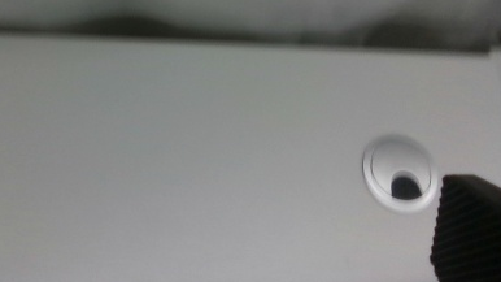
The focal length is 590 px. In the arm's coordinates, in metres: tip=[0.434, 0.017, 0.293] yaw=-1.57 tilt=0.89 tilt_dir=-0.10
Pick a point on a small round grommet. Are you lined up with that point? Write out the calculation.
Small round grommet: pixel (400, 172)
Spot straight below the gripper: below the image
Gap right in the image: about 0.192 m
Gap up in the image: about 0.124 m
Image right, in the arm's axes = (cos(yaw), sin(yaw)) = (cos(-1.57), sin(-1.57)) = (0.001, -1.000)
Image up, in the arm's axes = (-sin(yaw), cos(yaw)) = (1.000, 0.001)
Move = gap right * image right + gap up * image up = 0.192 * (0.001, -1.000) + 0.124 * (1.000, 0.001) = (0.124, -0.192) m
Target = tip + move = (0.434, 0.017) + (0.124, -0.192) = (0.558, -0.175) m
Length of the move = sqrt(0.124^2 + (-0.192)^2) = 0.229 m
Lined up (within 0.02 m)? 0.229 >= 0.02, so no
